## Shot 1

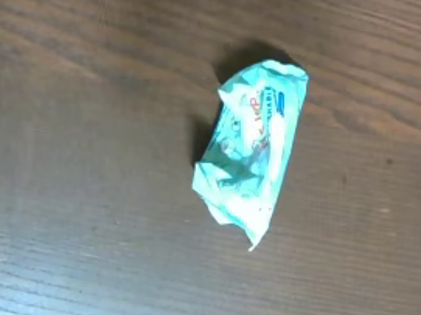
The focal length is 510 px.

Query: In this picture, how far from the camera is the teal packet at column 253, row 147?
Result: around 12.8 inches
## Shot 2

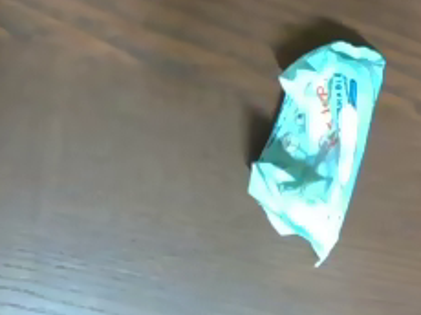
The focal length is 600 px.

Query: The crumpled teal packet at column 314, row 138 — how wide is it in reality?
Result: around 2.0 inches
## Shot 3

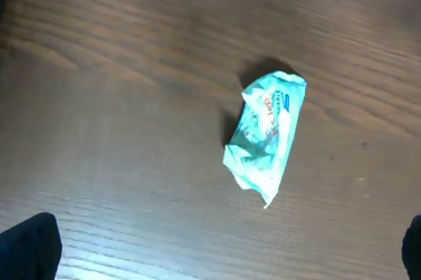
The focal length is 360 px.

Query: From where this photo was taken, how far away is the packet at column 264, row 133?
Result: around 12.8 inches
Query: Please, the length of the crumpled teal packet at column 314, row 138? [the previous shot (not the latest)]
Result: around 4.4 inches
